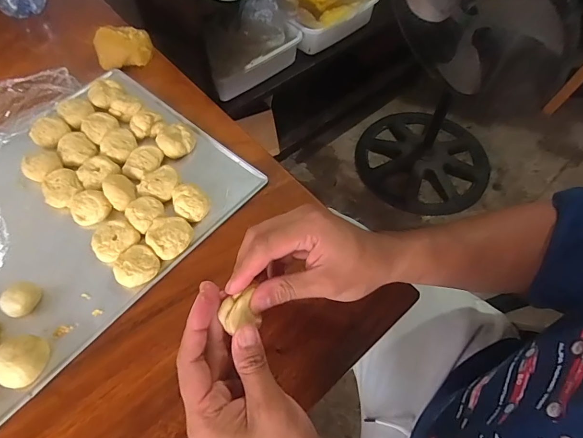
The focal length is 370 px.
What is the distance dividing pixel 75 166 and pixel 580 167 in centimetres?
179.4

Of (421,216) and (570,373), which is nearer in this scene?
(570,373)

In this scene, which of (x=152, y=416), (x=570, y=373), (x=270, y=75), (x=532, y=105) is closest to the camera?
(x=570, y=373)

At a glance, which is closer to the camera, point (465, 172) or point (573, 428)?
point (573, 428)

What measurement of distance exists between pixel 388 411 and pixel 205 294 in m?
0.343

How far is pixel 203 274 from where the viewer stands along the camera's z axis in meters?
0.420

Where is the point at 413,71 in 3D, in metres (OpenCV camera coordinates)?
(0.508, -0.611, 1.523)

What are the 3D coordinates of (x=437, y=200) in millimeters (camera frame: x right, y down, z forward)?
(546, -70, 1374)

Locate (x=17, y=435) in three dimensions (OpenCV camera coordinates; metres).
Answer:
(-0.247, 0.195, 0.338)

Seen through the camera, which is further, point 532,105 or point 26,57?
point 532,105

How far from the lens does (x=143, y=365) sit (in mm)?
371

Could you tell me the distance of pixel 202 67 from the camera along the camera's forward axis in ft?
2.932

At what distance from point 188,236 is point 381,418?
342mm

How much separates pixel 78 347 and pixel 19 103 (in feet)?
1.234

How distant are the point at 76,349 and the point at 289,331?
0.707 feet

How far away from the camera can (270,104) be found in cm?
111.3

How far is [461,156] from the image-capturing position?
1431mm

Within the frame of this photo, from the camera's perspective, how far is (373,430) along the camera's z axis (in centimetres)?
49.0

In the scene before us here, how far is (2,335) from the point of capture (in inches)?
15.02

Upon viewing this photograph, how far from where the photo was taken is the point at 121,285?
407 mm

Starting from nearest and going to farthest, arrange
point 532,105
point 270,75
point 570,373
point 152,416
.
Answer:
point 570,373
point 152,416
point 270,75
point 532,105

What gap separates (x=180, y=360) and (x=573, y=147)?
6.024 feet

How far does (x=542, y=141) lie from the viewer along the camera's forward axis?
1.533 meters
